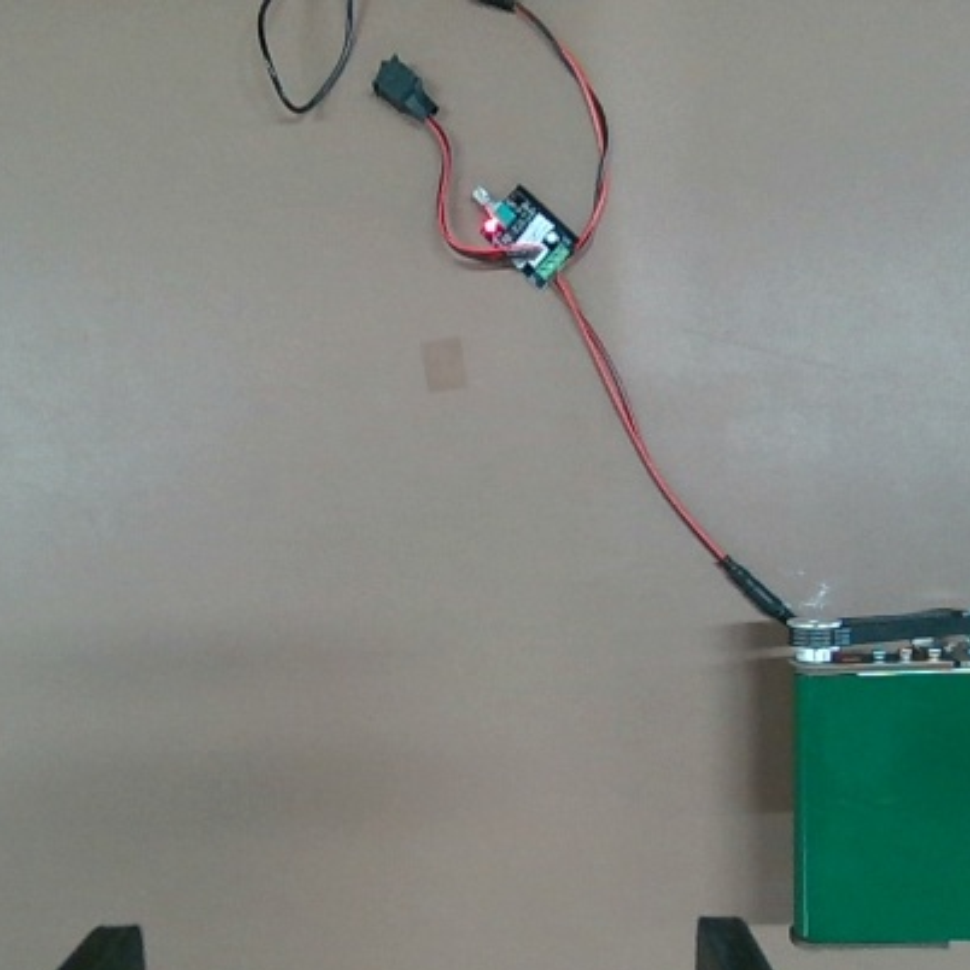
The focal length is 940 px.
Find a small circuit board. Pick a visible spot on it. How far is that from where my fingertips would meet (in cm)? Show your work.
Where the fingertips would meet: pixel (426, 943), depth ≈ 16.4 cm
Small circuit board: pixel (517, 218), depth ≈ 53.2 cm
Forward = object depth − fingertip depth = 53.2 − 16.4 = 36.8 cm
Right of the fingertips ≈ 2.9 cm
Down from the fingertips ≈ -27.4 cm
Total distance = √(forward² + right² + down²) = √(36.8² + 2.9² + (-27.4)²) = 46.0 cm
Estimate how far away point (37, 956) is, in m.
0.604
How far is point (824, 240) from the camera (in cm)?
53.1
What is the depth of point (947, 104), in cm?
52.0
